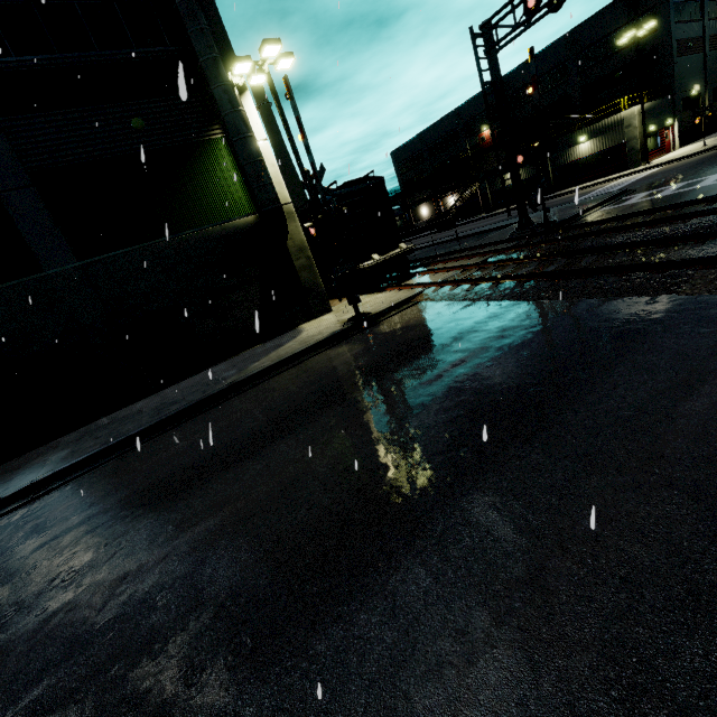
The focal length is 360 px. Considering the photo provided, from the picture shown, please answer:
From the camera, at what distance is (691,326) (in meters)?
5.41

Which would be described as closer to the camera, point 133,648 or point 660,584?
point 660,584

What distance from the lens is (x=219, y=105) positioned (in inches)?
493

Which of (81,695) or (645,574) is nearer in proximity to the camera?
(645,574)

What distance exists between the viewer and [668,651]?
2168mm

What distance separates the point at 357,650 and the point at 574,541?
1.96 meters

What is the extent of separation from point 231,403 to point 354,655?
790 centimetres

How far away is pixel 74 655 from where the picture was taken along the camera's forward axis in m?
3.69

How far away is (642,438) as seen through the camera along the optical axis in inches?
148

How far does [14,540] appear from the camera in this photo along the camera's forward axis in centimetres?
664

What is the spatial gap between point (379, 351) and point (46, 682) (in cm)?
782

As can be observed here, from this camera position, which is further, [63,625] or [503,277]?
[503,277]

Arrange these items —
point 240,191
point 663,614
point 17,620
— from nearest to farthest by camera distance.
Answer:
point 663,614 < point 17,620 < point 240,191

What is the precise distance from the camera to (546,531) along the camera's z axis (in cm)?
316

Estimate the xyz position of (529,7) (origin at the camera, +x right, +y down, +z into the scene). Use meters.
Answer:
(6.36, -13.07, 13.34)

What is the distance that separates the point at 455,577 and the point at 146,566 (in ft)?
13.1

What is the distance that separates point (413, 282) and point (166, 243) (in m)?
10.1

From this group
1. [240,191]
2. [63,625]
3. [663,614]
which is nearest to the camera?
[663,614]

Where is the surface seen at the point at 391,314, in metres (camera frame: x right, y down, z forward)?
(1.18, -1.58, 12.81)

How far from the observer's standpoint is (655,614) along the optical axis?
2354mm

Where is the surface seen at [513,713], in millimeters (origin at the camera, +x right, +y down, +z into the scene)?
(932, 2129, 2152)

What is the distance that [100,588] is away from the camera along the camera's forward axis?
453 centimetres

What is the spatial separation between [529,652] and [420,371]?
5.27 m
